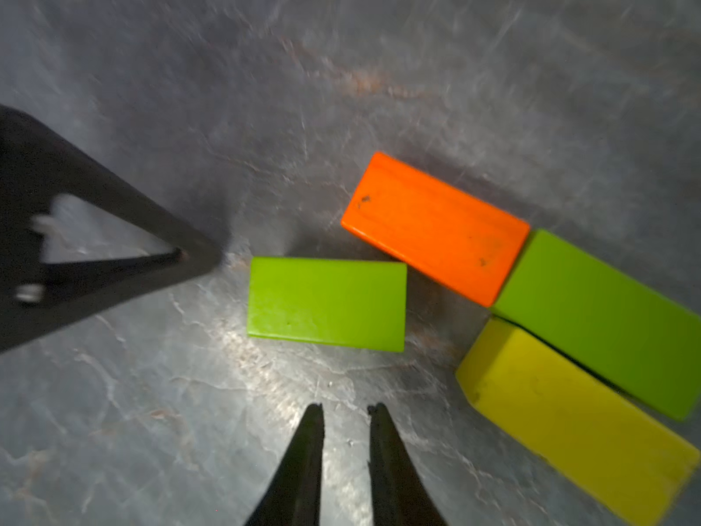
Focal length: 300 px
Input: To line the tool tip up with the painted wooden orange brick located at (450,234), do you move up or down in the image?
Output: up
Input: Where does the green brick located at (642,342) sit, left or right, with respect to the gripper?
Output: right
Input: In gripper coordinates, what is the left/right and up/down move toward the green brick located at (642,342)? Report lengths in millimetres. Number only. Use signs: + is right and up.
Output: [89, 28]
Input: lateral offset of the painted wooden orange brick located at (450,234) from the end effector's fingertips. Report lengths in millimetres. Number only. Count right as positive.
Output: 36
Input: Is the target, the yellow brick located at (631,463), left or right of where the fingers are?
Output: right
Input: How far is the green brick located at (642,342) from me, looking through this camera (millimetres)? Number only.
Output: 87
